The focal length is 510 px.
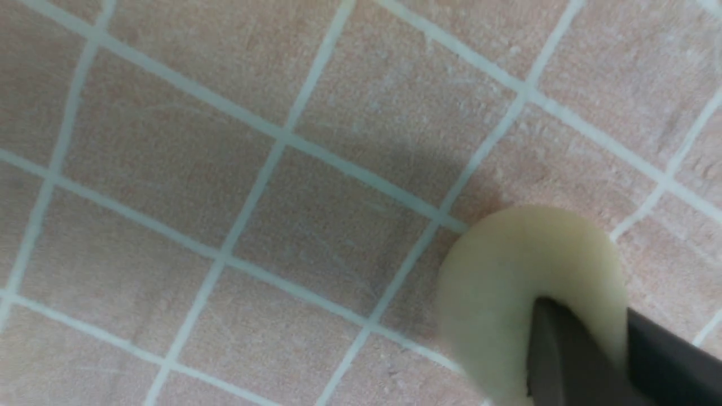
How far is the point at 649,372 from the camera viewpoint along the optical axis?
8.4 centimetres

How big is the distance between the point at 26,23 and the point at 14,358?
0.329 feet

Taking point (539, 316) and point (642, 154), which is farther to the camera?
point (642, 154)

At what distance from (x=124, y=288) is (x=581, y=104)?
13.9cm

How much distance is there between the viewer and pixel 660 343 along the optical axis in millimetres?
88

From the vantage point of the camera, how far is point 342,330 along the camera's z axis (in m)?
0.160

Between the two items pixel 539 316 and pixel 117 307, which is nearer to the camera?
pixel 539 316

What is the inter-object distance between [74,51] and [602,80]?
13.5cm

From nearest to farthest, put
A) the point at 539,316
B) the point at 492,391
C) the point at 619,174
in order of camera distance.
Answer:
1. the point at 539,316
2. the point at 492,391
3. the point at 619,174

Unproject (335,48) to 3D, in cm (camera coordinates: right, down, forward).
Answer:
(-0.9, -4.1, 13.0)

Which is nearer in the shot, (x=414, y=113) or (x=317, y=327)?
(x=414, y=113)

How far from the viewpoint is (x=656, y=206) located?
15.1cm

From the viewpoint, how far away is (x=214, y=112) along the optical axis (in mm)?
134

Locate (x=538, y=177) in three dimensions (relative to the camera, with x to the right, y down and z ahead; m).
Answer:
(0.047, -0.010, 0.145)

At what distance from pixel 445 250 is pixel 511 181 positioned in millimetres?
28

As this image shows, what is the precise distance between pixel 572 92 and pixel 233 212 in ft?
0.322

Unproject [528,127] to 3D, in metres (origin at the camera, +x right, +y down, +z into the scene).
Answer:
(0.043, -0.023, 0.140)

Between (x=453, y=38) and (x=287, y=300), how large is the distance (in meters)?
0.088

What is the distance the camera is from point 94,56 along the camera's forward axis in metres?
0.127

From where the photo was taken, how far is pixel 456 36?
130 mm

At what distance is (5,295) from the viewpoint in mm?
149

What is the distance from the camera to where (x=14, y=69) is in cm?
12.7

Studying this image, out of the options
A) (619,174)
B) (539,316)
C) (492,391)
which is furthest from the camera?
(619,174)
